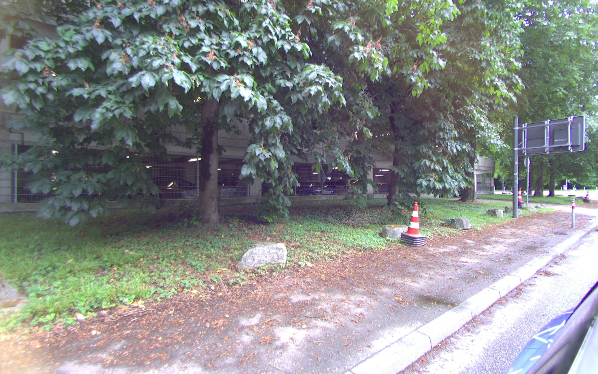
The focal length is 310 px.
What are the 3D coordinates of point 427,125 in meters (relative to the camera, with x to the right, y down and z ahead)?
(3.57, -1.51, 8.32)

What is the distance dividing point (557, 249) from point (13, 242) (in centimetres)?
1024

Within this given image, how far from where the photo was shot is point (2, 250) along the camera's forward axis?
4415mm

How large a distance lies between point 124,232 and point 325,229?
446 cm

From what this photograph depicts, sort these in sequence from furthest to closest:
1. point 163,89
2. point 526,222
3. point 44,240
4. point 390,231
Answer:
point 526,222 → point 390,231 → point 44,240 → point 163,89

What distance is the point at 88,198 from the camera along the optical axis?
14.9ft

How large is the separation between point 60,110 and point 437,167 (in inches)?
327

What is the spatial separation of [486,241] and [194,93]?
764 cm

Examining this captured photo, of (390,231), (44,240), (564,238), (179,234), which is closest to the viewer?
(44,240)

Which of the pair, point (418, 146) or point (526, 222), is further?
point (526, 222)

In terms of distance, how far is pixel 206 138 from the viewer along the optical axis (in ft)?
23.1

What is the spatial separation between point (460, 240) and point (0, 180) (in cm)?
1194

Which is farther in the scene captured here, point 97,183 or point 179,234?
point 179,234

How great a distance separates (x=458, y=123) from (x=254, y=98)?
8.45m

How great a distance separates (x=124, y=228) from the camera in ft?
20.1

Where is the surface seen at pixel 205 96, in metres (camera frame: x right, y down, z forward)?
(-0.98, -0.91, 3.37)

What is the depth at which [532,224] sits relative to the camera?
36.1ft

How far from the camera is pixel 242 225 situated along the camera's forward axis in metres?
7.32

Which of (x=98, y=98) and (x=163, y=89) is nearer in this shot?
(x=163, y=89)

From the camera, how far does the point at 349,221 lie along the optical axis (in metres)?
9.07

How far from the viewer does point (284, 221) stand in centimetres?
848

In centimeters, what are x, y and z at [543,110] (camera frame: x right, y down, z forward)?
(1382, -392, 1721)

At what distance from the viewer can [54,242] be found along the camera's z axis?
4984 millimetres
